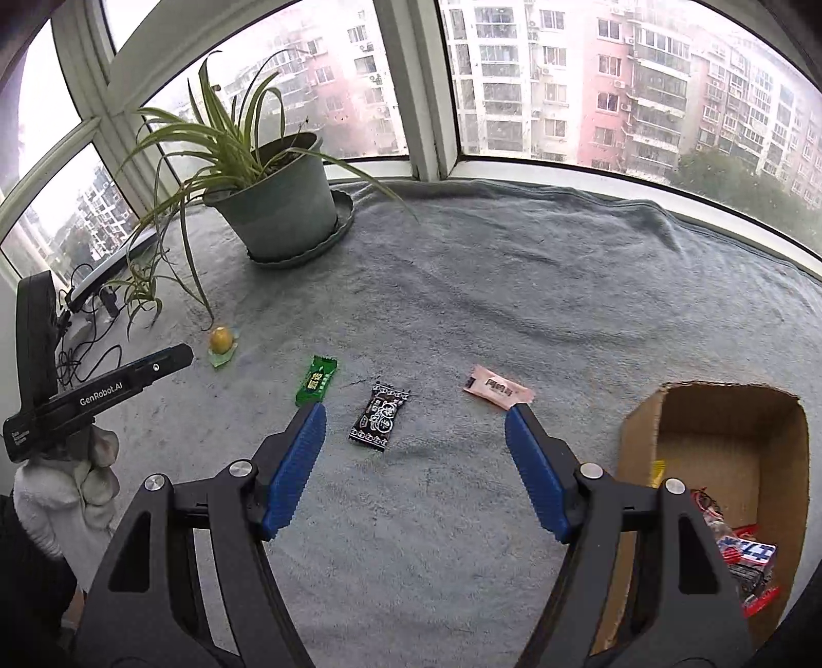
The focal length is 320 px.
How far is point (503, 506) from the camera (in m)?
0.173
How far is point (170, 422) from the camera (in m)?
0.252
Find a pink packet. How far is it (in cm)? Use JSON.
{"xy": [494, 388], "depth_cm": 22.1}
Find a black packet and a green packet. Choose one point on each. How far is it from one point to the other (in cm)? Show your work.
Black packet: pixel (379, 415), depth ~ 22.0 cm
Green packet: pixel (316, 379), depth ~ 25.1 cm
Difference across the image ~ 5.9 cm
Depth difference = 25.1 - 22.0 = 3.1 cm
Total distance = sqrt(difference across the image**2 + depth difference**2) = sqrt(5.9**2 + 3.1**2) = 6.7 cm
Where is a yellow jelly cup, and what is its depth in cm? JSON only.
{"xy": [221, 340], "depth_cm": 28.7}
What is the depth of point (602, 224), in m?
0.304
